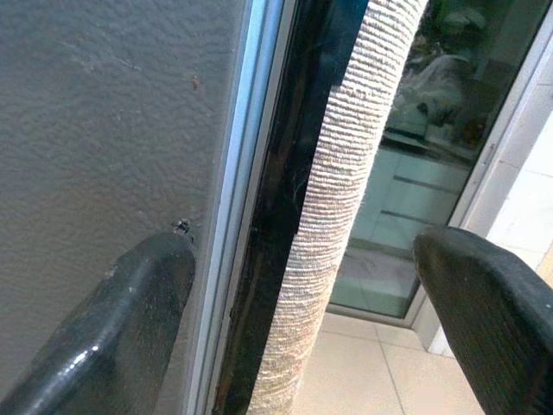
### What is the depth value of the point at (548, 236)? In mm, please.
999

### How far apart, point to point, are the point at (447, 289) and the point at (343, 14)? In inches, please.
2.8

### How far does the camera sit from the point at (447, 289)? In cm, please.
8.4

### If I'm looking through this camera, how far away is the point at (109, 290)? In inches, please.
2.5

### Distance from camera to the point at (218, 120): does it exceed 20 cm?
No.

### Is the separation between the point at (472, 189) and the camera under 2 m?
Yes.

